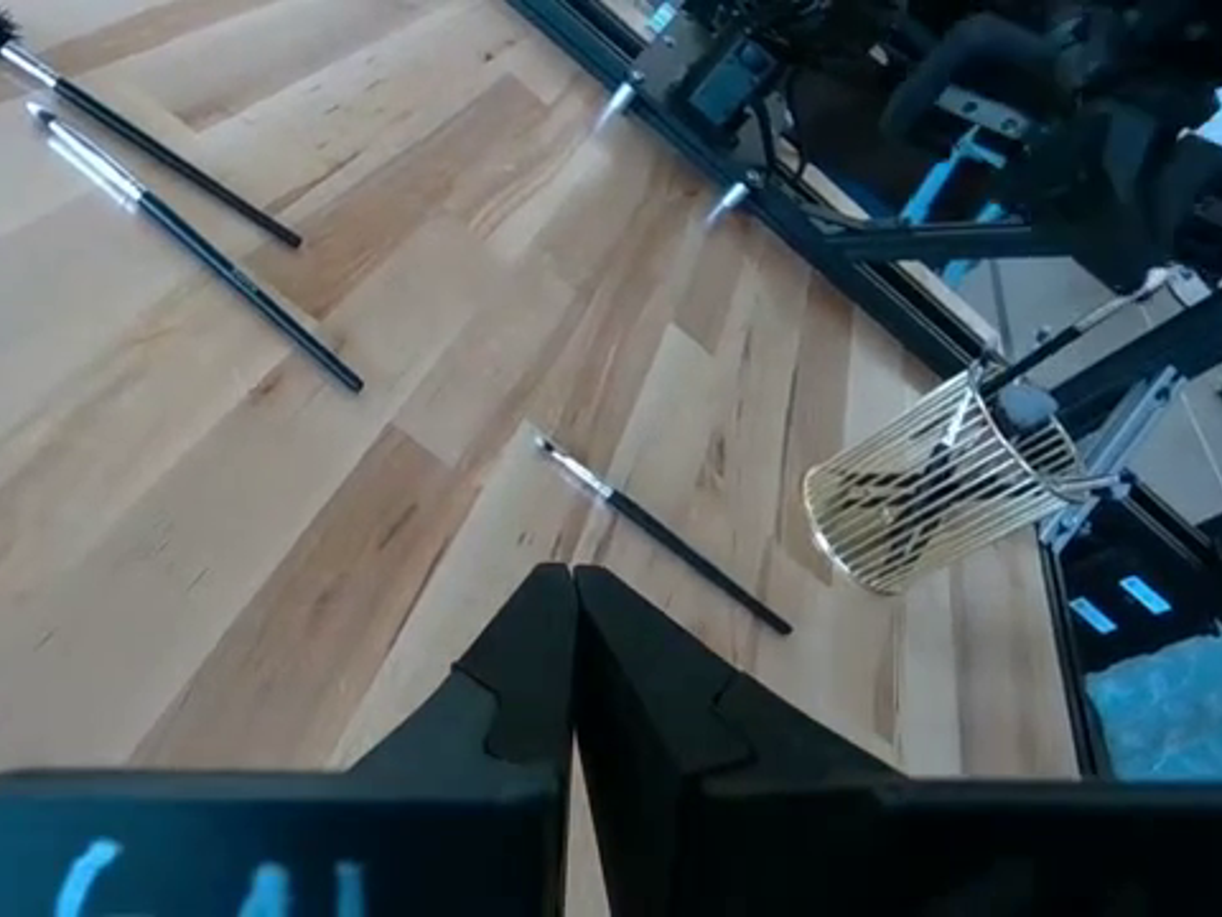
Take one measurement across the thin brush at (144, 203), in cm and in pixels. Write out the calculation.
Physical size ≈ 15.8 cm
Edges: (26, 106), (363, 382)
Size in pixels = √((363 − 26)² + (382 − 106)²) = 436 px
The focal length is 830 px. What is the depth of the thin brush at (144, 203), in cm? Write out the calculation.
Distance = focal length × physical size / size in pixels = 830 × 15.8 / 436 = 30.1 cm
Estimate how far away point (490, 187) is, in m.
0.435
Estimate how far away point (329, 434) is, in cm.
29.3
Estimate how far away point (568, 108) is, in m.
0.536
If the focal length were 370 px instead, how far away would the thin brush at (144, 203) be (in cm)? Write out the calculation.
Distance = focal length × physical size / size in pixels = 370 × 15.8 / 436 = 13.4 cm
